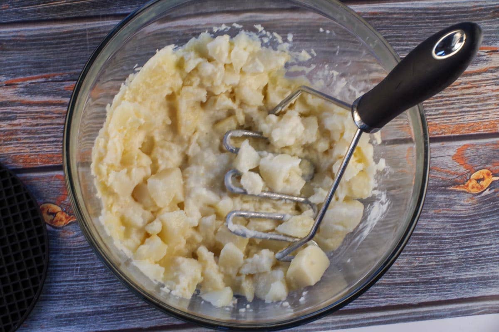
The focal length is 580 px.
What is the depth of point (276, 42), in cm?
43.4
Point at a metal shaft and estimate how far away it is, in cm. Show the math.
Position in the image: (326, 201)
Endpoints: (285, 259), (362, 132)
Size in the image = √((362 - 285)² + (259 - 132)²) = 149 px
True size ≈ 10.1 cm
Distance from the camera = focal length · true size / size in the image = 580 · 10.1 / 149 = 39.3 cm
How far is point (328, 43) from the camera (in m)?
0.426
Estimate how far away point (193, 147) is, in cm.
42.2
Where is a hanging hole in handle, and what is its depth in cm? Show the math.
Position in the image: (449, 45)
Endpoints: (433, 57), (464, 32)
Size in the image = √((464 - 433)² + (57 - 32)²) = 40 px
True size ≈ 2.1 cm
Distance from the camera = focal length · true size / size in the image = 580 · 2.1 / 40 = 30.4 cm
